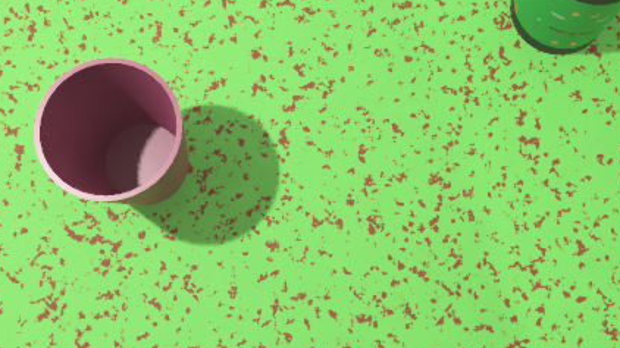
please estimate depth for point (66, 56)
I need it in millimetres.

652

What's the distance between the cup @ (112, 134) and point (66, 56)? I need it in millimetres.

65

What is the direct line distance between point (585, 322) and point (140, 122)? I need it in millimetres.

309

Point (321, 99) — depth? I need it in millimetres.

643

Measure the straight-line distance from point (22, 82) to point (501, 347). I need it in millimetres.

350

